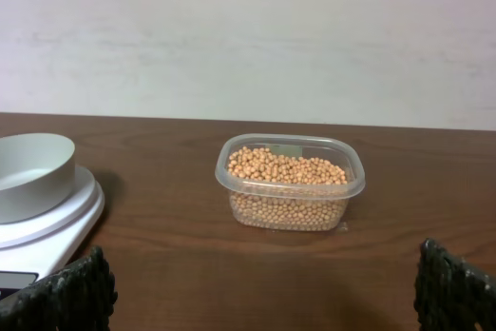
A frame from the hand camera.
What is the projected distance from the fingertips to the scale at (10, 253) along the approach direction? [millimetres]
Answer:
roughly 155 millimetres
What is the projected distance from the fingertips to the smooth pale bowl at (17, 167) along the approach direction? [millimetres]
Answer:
roughly 246 millimetres
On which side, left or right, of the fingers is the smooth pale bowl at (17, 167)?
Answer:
left
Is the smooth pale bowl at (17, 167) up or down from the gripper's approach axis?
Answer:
down
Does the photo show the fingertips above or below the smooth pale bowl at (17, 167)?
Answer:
below
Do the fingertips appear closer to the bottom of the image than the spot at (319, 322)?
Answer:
no
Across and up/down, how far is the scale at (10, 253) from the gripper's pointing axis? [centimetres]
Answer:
left: 23.3 centimetres / down: 11.9 centimetres
